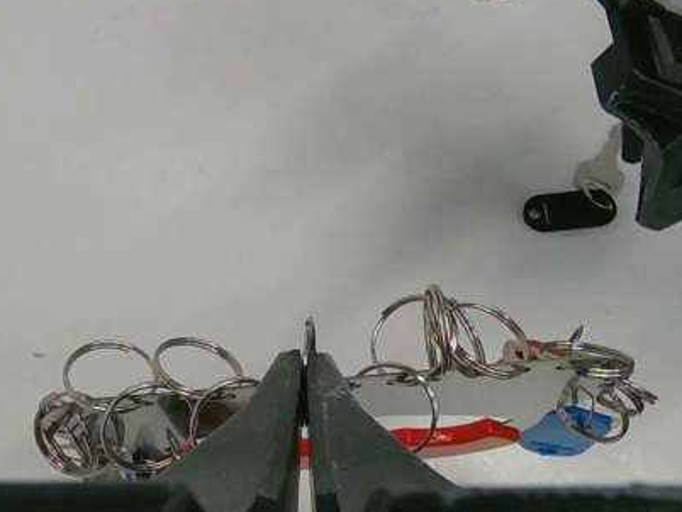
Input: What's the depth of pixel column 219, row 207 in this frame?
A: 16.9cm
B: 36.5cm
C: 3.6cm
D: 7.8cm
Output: B: 36.5cm
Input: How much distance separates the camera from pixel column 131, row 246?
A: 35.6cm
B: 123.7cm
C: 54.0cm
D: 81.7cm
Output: A: 35.6cm
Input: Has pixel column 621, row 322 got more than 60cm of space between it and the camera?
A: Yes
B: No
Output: B: No
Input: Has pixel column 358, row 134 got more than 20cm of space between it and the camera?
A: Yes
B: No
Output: A: Yes
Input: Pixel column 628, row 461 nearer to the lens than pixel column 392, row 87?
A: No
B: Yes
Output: B: Yes
